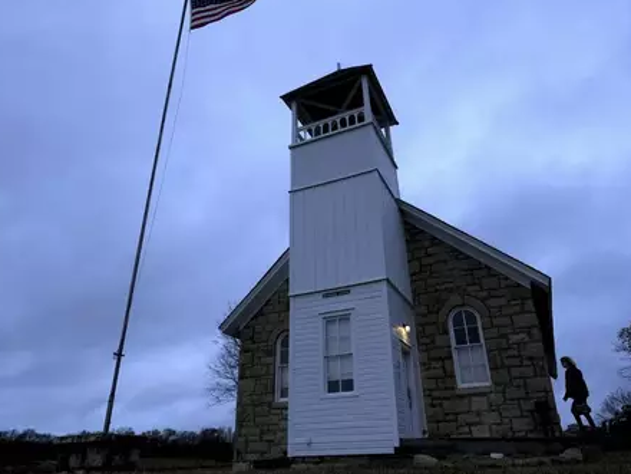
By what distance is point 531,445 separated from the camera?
28.7ft

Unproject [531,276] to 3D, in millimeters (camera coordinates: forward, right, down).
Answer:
(11554, 4797, 893)

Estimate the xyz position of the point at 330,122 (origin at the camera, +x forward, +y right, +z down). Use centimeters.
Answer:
(1328, 38, -308)

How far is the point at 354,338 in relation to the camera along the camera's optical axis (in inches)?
430

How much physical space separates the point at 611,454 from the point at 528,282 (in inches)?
144

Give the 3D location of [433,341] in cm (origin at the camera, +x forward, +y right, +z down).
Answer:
(1204, 280, 250)

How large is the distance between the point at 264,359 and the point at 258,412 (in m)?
1.38

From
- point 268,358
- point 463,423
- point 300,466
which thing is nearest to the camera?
point 300,466

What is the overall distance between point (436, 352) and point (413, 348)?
527 millimetres

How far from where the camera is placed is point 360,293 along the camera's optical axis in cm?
1125

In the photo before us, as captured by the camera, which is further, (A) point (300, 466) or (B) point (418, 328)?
(B) point (418, 328)

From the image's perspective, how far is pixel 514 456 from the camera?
8.80m

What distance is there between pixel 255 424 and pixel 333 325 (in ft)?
11.6

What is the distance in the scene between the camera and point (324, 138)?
42.7 feet

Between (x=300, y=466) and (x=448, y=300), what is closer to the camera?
(x=300, y=466)

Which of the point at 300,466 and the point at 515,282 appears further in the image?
the point at 515,282

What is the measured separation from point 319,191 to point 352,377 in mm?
4659

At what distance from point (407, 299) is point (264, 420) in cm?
476

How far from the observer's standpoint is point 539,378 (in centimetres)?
1076

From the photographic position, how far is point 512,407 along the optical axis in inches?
426

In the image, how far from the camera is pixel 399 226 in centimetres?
1327

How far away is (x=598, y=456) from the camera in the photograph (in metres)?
8.56

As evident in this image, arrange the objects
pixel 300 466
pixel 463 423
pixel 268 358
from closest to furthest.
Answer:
pixel 300 466
pixel 463 423
pixel 268 358
